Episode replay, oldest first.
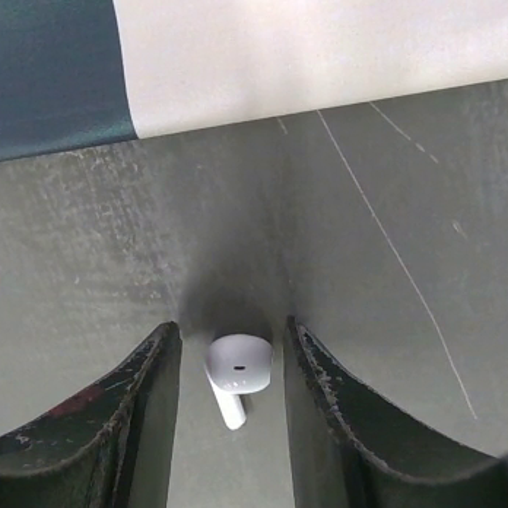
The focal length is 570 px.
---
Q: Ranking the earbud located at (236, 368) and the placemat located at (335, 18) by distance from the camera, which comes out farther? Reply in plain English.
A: The earbud, it's more distant.
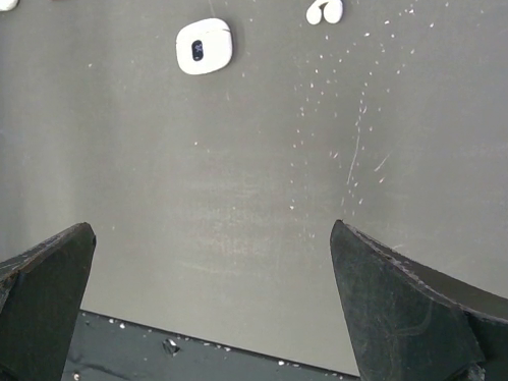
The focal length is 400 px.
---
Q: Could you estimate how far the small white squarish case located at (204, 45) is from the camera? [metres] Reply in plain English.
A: 0.348 metres, roughly.
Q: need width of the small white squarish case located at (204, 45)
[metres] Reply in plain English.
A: It's about 0.053 metres across.
